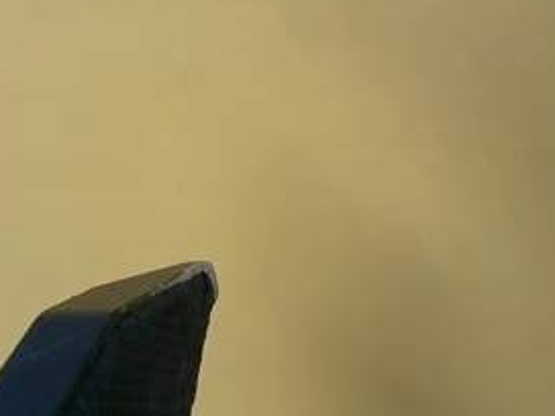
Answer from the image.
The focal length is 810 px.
distance from camera to pixel (421, 366), in centimetres? Round it. Reply in plain English. -> Around 14cm.
Nearer to camera: pixel (170, 76), or pixel (388, 278)? Reply in plain English. -> Pretty sure it's pixel (388, 278).
What depth would a depth sensor at the camera report for pixel (443, 194), in centimetres? Round it. Reply in plain English. -> It's about 16cm away.
Between pixel (170, 374) and pixel (52, 347), what's the distance, in centimetres? Round it. Reply in plain English. -> Just about 2cm.
